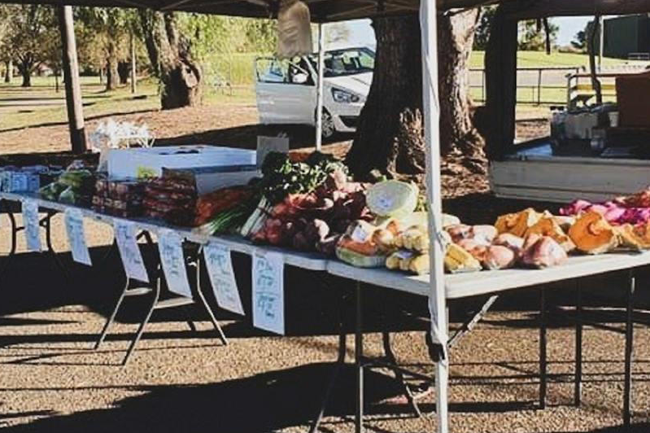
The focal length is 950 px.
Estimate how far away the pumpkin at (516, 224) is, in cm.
416.4
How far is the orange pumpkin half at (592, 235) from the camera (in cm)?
396.3
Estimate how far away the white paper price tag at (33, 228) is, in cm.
631.6
